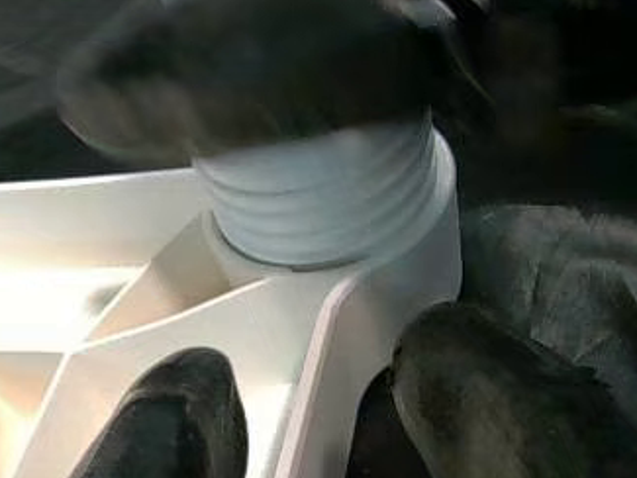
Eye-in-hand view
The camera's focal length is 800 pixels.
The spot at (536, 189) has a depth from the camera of 18.8cm.
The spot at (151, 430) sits 7.3cm from the camera.
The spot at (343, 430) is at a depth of 13.2cm.
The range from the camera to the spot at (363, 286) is 13.6cm.
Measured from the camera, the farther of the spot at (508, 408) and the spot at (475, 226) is the spot at (475, 226).
